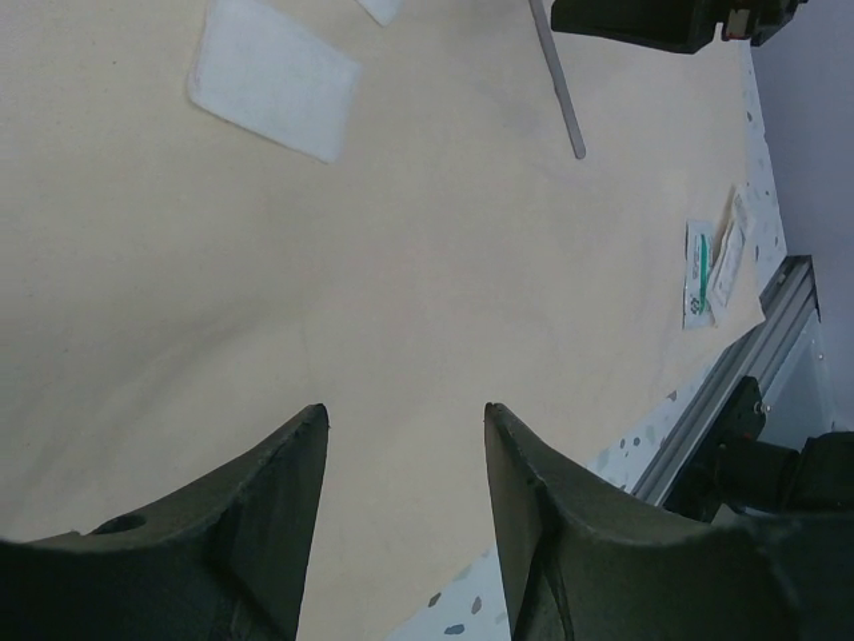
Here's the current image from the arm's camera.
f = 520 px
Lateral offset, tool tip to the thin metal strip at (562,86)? Right by 91 millimeters
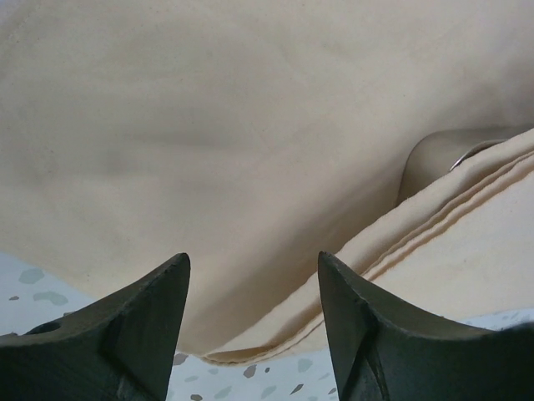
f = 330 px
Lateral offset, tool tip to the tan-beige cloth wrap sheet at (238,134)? Left by 12 millimeters
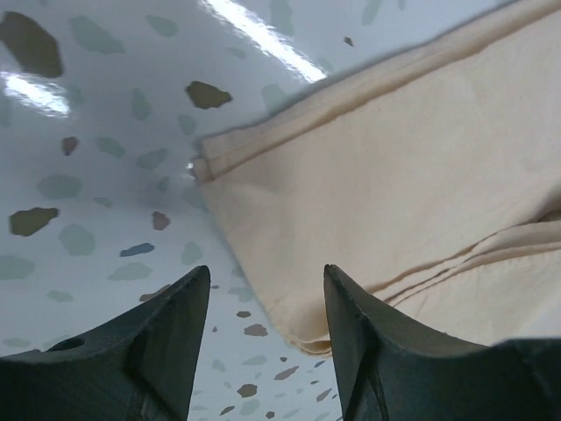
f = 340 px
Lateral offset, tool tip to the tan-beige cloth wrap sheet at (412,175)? Right by 89 millimeters
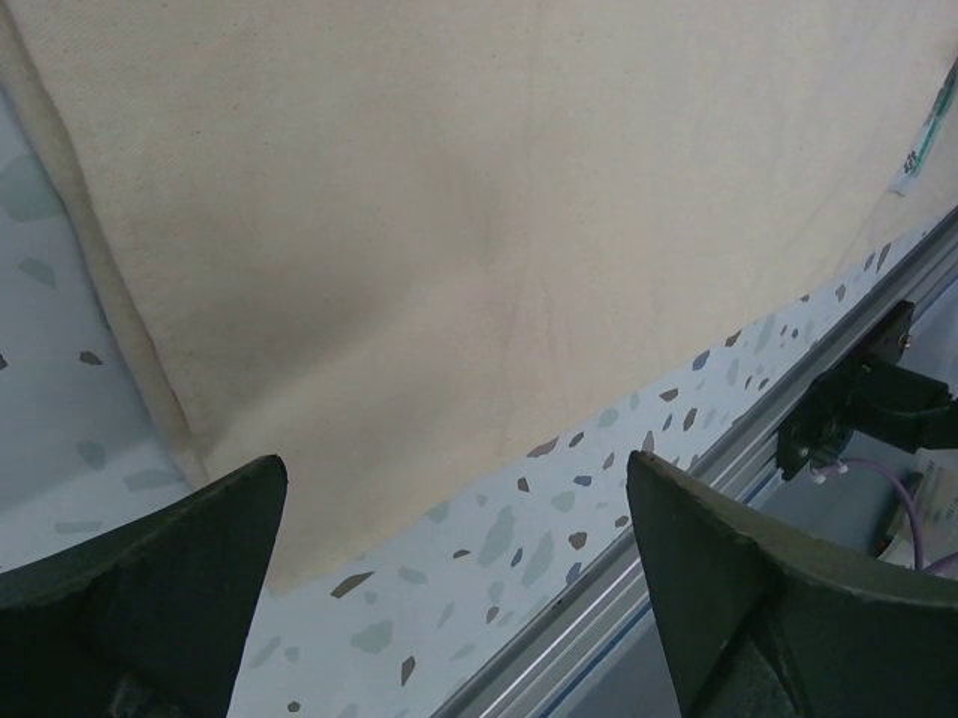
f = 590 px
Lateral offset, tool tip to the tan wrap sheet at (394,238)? Left by 20 millimeters
